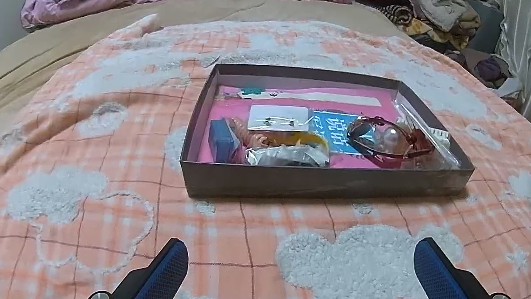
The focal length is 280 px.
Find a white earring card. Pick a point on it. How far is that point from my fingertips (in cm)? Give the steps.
Where the fingertips would meet: at (298, 238), depth: about 13.1 cm
White earring card: at (279, 115), depth: about 30.0 cm
Ahead = object depth - fingertip depth = 30.0 - 13.1 = 16.9 cm
Right of the fingertips: about -2.1 cm
Down from the fingertips: about -8.9 cm
Distance = sqrt(ahead^2 + right^2 + down^2) = sqrt(16.9^2 + (-2.1)^2 + (-8.9)^2) = 19.2 cm
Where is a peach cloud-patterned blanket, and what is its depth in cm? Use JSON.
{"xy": [254, 248], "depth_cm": 21.3}
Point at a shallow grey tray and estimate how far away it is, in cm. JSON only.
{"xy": [321, 187], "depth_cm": 25.1}
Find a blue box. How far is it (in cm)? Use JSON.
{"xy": [221, 142], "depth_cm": 25.5}
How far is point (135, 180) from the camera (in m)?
0.24
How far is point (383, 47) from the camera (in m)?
0.73
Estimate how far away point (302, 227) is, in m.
0.23
